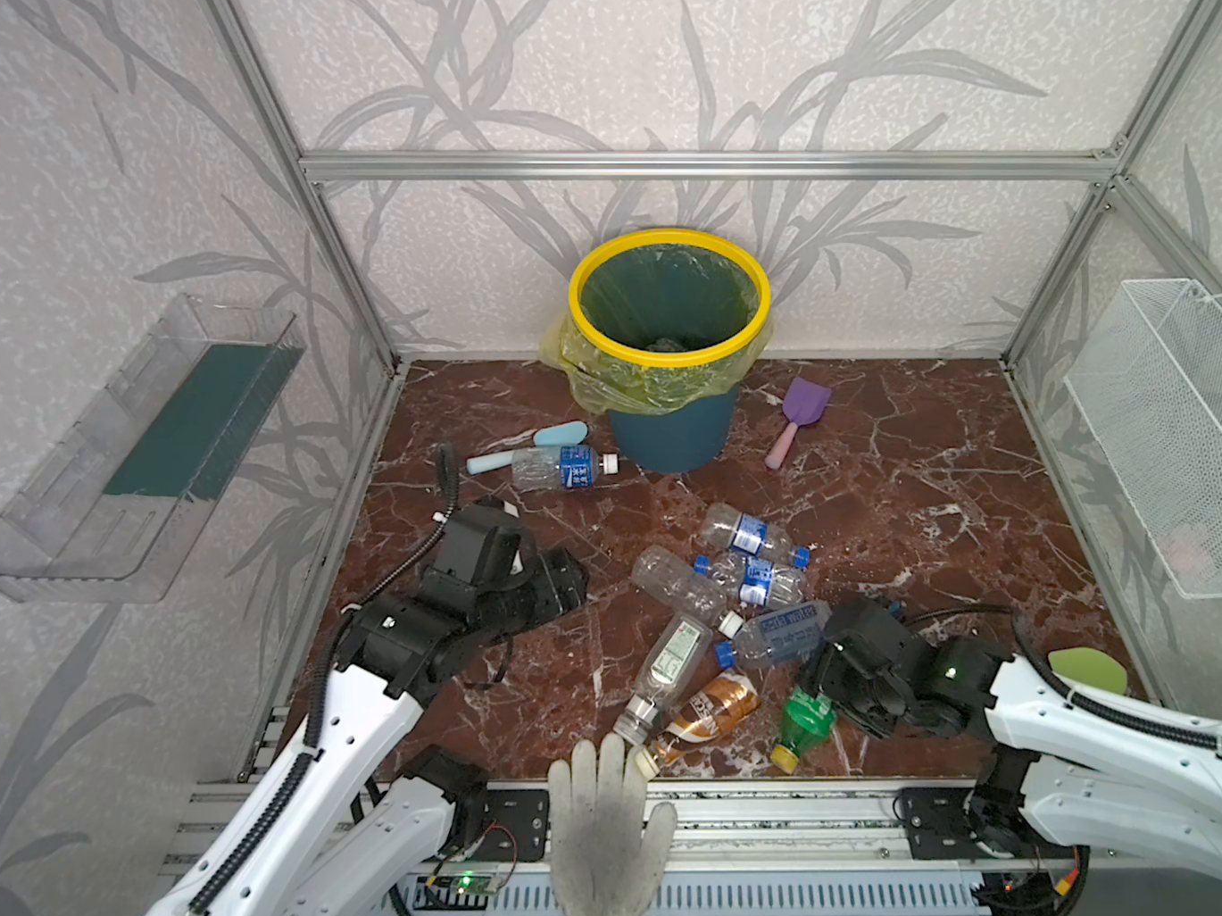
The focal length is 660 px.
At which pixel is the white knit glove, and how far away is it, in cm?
(605, 844), 73.6 cm
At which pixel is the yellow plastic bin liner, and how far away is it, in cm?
(627, 348), 82.5 cm
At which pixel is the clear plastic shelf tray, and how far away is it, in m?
(112, 513), 0.644 m
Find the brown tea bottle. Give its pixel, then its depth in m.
(727, 701), 0.790 m
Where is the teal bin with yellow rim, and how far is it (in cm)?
(644, 296), 102.3 cm
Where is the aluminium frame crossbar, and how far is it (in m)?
(314, 165), 0.961 m
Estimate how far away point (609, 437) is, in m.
1.117
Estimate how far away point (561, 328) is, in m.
0.912
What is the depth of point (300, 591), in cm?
99.7
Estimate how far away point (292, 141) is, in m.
0.929
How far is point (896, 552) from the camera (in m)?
0.985
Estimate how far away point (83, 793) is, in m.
0.635
